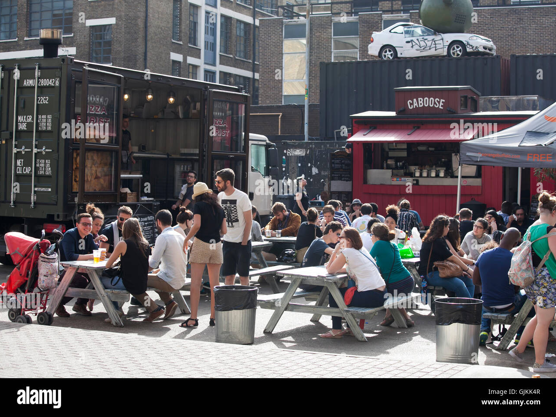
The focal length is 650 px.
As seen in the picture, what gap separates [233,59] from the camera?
4357 cm

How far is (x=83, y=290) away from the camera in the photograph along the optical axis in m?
8.17

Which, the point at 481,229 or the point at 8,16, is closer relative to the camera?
the point at 481,229

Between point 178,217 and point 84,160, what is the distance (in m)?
2.18

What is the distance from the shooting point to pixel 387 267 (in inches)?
315

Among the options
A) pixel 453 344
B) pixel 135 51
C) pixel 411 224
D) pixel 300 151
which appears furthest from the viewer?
pixel 135 51

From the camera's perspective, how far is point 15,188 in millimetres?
11145

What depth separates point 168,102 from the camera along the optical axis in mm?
14940

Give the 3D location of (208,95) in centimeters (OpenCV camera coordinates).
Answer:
(-140, -229, 1322)

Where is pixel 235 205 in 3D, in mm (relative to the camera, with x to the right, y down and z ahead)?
(-551, -42, 8422)

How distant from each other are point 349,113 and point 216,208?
19.0 m

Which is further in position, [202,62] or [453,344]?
[202,62]

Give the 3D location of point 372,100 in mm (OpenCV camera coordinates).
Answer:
(3760, -4306, 25965)

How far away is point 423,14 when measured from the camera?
27103mm

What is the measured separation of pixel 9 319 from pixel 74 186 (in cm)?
322

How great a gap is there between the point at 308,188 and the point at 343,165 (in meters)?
7.27

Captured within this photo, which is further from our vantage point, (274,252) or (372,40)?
(372,40)

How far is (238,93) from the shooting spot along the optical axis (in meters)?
14.1

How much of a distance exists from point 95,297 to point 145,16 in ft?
94.8

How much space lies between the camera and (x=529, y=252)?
627cm

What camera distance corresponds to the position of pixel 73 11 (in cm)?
3520
